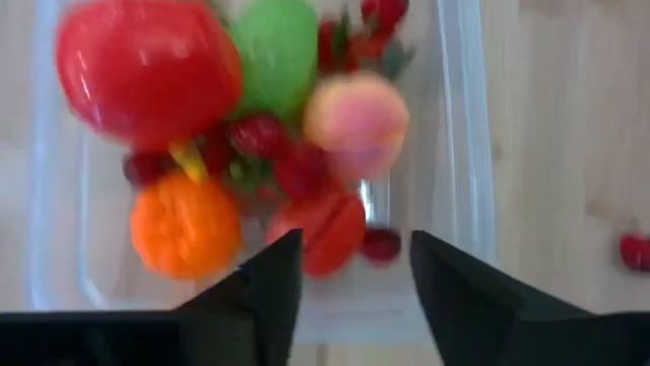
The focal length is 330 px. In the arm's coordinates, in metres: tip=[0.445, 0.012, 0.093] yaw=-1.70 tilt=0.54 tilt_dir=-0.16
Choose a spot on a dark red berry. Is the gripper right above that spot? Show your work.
Dark red berry: pixel (382, 240)
Where the gripper would land: (348, 245)
Gap right in the image ~ 0.019 m
Gap up in the image ~ 0.002 m
Image right, in the arm's axes = (cos(yaw), sin(yaw)) = (cos(-1.70), sin(-1.70)) = (-0.129, -0.992)
Image up, in the arm's axes = (-sin(yaw), cos(yaw)) = (0.992, -0.129)
Move = gap right * image right + gap up * image up = 0.019 * (-0.129, -0.992) + 0.002 * (0.992, -0.129) = (0.000, -0.019) m
Target = tip + move = (0.445, 0.012) + (0.000, -0.019) = (0.445, -0.007) m
Length of the move = sqrt(0.000**2 + (-0.019)**2) = 0.019 m
Lined up (within 0.02 m)? 0.019 < 0.02, so yes
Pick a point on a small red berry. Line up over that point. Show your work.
Small red berry: pixel (633, 245)
Where the gripper would land: (348, 245)
Gap right in the image ~ 0.161 m
Gap up in the image ~ 0.000 m
Image right, in the arm's axes = (cos(yaw), sin(yaw)) = (cos(-1.70), sin(-1.70)) = (-0.129, -0.992)
Image up, in the arm's axes = (-sin(yaw), cos(yaw)) = (0.992, -0.129)
Move = gap right * image right + gap up * image up = 0.161 * (-0.129, -0.992) + 0.000 * (0.992, -0.129) = (-0.021, -0.160) m
Target = tip + move = (0.445, 0.012) + (-0.021, -0.160) = (0.424, -0.148) m
Length of the move = sqrt((-0.021)**2 + (-0.160)**2) = 0.161 m
Lined up before the move (within 0.02 m)? 0.161 >= 0.02, so no
